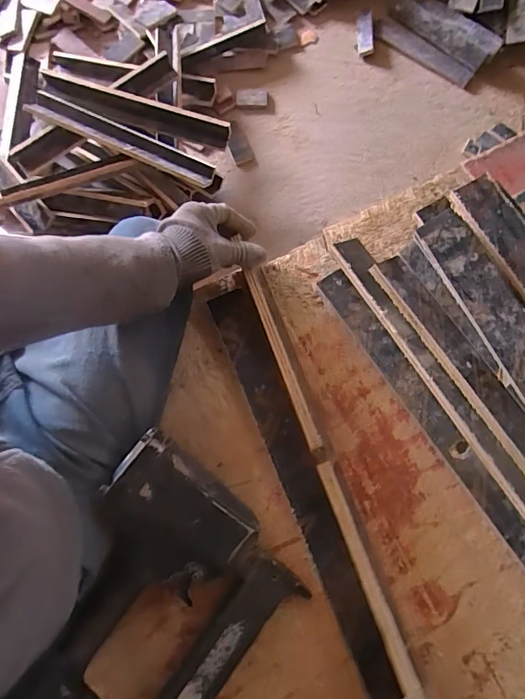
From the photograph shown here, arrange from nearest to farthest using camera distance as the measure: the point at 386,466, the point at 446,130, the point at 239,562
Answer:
1. the point at 239,562
2. the point at 386,466
3. the point at 446,130

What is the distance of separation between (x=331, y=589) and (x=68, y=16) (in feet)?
5.781

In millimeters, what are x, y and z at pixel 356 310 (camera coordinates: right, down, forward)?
(118, -49, 542)

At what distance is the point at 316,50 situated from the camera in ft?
4.549

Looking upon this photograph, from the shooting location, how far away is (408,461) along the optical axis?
50.9cm

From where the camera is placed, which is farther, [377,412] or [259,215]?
[259,215]

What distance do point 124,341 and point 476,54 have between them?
144.7cm

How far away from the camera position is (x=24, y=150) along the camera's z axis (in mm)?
1234

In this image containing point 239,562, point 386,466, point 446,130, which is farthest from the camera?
point 446,130

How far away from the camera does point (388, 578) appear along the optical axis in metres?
0.488

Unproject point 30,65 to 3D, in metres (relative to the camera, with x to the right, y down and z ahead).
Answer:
(-0.676, -0.836, 1.297)

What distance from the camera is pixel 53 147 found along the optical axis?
1.245 metres

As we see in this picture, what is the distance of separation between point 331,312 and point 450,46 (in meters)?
1.276

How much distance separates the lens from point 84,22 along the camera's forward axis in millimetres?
1411

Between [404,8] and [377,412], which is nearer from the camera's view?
[377,412]

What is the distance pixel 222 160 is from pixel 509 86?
3.029ft

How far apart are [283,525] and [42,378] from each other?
0.992ft

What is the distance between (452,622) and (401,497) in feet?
0.438

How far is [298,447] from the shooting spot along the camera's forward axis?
51.3cm

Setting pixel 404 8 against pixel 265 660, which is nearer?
pixel 265 660

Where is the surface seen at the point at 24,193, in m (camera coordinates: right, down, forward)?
(-0.624, -0.414, 1.190)

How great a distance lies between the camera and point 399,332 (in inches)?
20.15

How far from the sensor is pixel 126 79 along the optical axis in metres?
1.268
